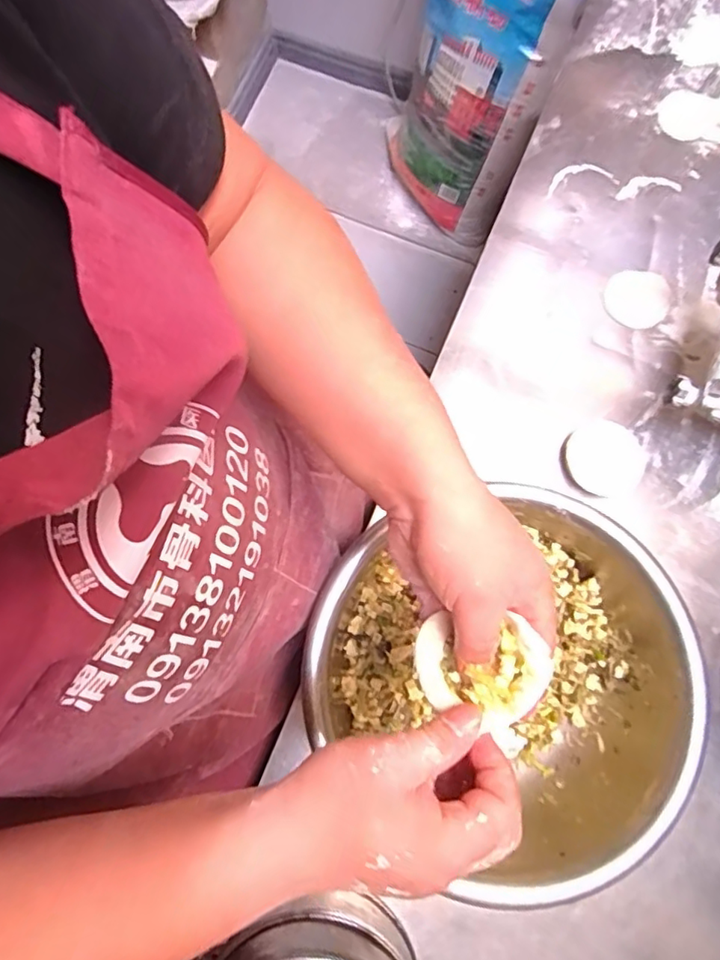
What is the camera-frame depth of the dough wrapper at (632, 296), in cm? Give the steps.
Opposite edges: (602, 300), (671, 300)
Real span across the line of sight: about 7.9 cm
Span in the image = 671 - 602 = 69 px
Focal length: about 560 px
Depth = focal length * real span / span in the image = 560 * 7.9 / 69 = 64.1 cm
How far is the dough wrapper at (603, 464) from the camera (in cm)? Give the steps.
Opposite edges: (560, 459), (647, 459)
Real span across the line of sight: about 9.3 cm
Span in the image = 647 - 560 = 87 px
Depth = focal length * real span / span in the image = 560 * 9.3 / 87 = 59.9 cm
